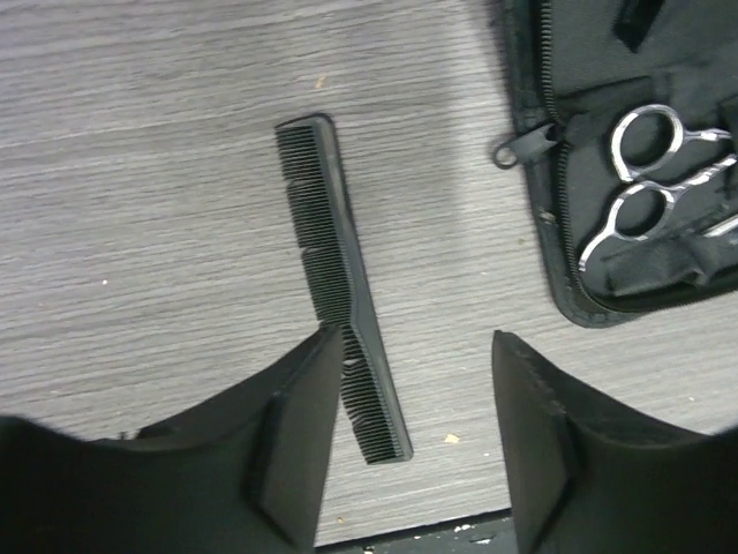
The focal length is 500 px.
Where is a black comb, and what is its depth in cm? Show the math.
Pixel: (328, 239)
Edge pixels: (311, 299), (368, 285)
Size in pixels = sqrt((368 - 311)**2 + (299 - 285)**2) = 59 px
Actual size ~ 2.4 cm
Depth = focal length * actual size / size in pixels = 500 * 2.4 / 59 = 20.3 cm
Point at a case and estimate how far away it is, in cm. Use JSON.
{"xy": [728, 60], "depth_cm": 18.0}
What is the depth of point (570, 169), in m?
0.189
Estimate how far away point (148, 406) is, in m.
0.218
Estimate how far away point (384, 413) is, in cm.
23.8
